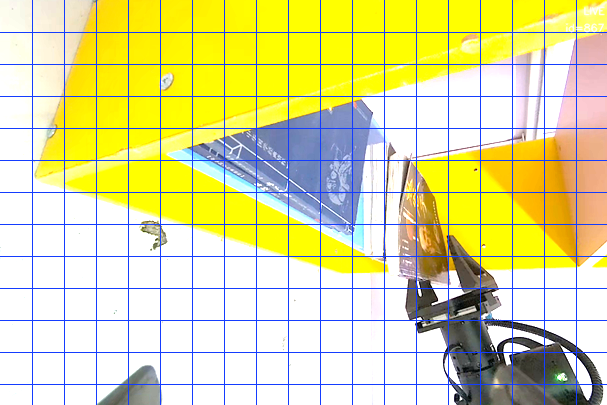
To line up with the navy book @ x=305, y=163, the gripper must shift left.
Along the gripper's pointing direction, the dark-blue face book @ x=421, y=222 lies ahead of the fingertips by 13 in.
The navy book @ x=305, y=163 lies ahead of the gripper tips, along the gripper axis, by 7 in.
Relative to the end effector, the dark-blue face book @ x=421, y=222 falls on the right.
